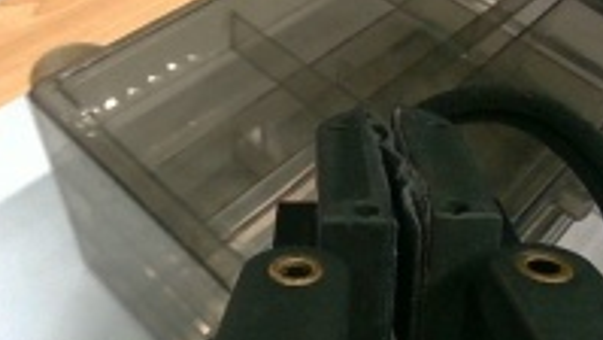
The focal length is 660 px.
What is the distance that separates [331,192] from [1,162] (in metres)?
0.258

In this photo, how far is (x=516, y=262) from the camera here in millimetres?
75

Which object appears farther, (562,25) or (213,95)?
(562,25)

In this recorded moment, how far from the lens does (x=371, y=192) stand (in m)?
0.086

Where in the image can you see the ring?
(592, 180)

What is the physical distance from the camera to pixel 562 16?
28.5 centimetres

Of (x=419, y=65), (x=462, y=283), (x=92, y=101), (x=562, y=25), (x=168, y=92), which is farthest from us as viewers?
(x=562, y=25)

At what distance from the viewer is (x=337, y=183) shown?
0.089m

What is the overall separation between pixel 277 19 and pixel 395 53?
0.051 m

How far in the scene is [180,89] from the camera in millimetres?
236

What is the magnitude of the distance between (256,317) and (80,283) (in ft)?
0.735

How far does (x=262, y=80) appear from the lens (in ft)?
0.818

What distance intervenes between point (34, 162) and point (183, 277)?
0.513ft

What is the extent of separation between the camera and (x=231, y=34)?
246mm

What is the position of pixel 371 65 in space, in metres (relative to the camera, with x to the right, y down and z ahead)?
(0.029, -0.043, 0.266)

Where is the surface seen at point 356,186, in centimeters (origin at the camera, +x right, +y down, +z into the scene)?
(0.7, 0.2, 8.8)

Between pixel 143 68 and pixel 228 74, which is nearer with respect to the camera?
pixel 143 68

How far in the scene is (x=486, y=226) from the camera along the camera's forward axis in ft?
0.258
